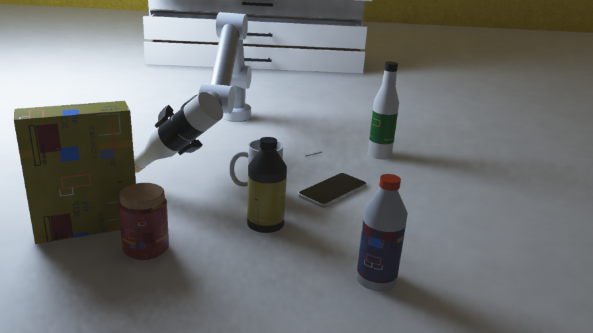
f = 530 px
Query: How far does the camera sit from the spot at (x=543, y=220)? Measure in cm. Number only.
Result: 105.4
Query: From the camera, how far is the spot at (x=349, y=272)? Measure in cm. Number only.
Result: 85.7
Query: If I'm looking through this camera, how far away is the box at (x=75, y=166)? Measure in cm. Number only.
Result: 85.7
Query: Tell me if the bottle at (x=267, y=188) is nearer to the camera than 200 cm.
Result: yes
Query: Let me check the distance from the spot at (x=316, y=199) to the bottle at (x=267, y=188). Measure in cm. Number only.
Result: 17.5
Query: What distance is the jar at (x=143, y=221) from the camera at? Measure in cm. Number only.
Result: 82.3
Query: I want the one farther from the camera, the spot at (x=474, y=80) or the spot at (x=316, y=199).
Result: spot at (x=474, y=80)
